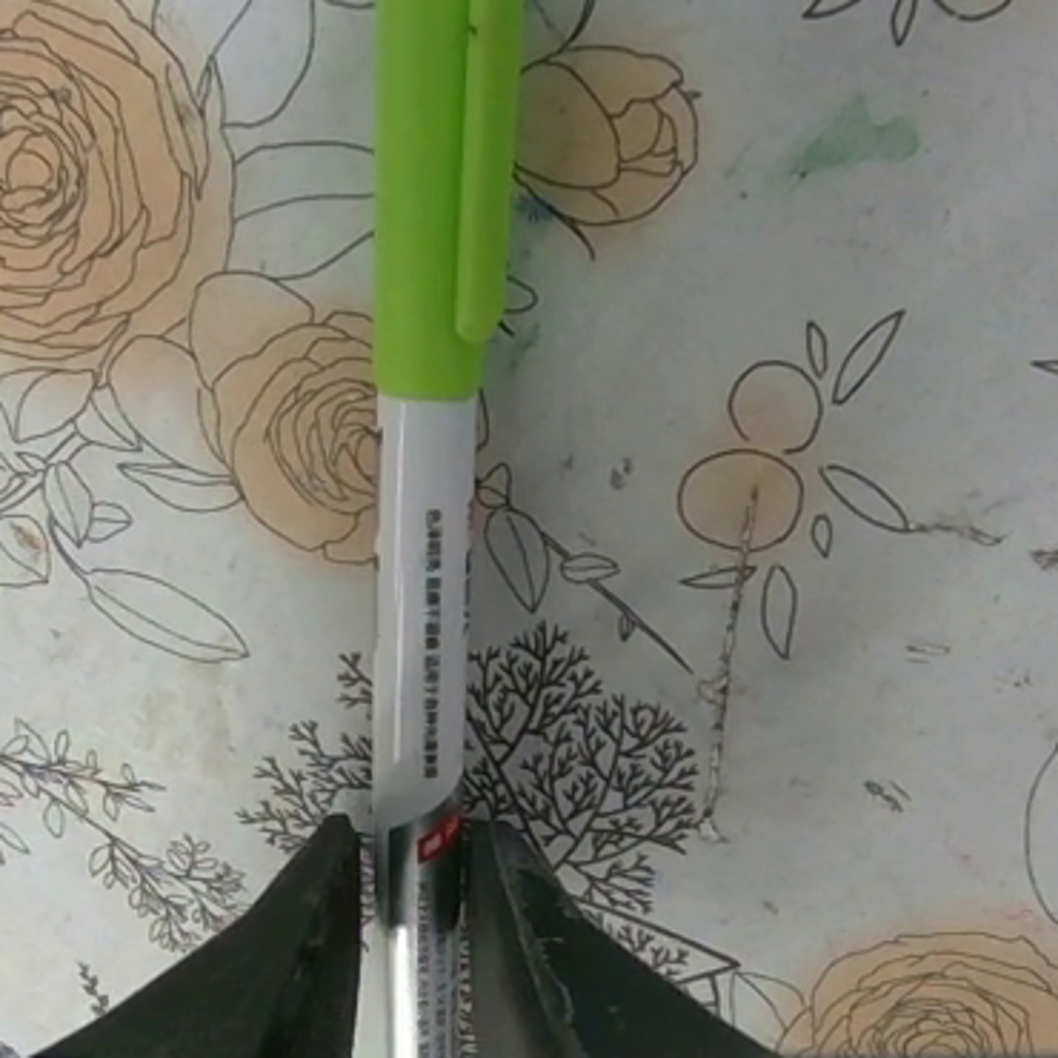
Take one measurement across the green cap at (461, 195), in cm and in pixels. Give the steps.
Physical span ≈ 1.2 cm
Endpoints: (376, 195), (510, 195)
Apparent span = 510 − 376 = 134 px
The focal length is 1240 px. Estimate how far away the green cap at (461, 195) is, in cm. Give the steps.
Distance from the camera = focal length × physical span ÷ apparent span = 1240 × 1.2 ÷ 134 = 11.1 cm
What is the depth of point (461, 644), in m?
0.132
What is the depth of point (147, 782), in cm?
15.5
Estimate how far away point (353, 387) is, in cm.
13.0
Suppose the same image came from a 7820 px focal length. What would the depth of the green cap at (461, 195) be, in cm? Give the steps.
Distance from the camera = focal length × physical span ÷ apparent span = 7820 × 1.2 ÷ 134 = 70.0 cm
